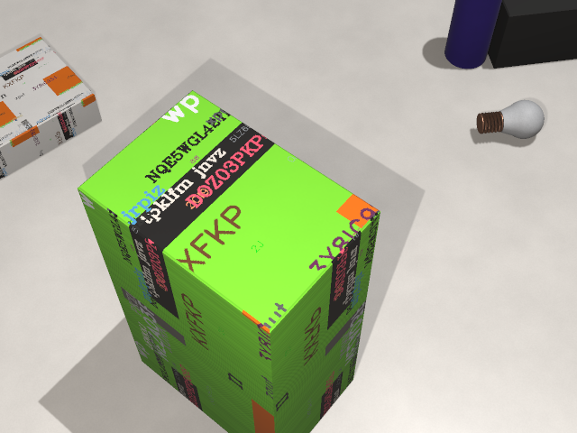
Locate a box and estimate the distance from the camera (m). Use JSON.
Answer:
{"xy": [234, 267], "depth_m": 0.297}

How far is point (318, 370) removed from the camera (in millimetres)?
372

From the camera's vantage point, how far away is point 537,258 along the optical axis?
19.38 inches

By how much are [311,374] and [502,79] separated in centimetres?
30.0

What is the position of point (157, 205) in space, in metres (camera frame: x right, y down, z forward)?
(-0.050, -0.004, 0.312)

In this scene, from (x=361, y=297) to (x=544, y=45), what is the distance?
29.4 cm

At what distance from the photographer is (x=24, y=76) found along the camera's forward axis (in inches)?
21.18

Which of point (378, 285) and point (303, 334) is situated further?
point (378, 285)

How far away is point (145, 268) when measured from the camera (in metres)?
0.330

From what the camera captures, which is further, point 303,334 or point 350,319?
point 350,319

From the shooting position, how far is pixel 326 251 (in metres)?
0.301

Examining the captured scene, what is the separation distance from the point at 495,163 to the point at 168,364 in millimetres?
251

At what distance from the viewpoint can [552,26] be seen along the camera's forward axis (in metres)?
0.551

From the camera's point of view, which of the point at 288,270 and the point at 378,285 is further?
the point at 378,285

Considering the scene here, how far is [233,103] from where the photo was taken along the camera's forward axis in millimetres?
561

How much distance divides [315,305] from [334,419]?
0.149m

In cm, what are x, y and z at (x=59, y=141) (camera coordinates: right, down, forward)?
(-15.0, -4.9, 53.8)

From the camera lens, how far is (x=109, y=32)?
23.58 inches
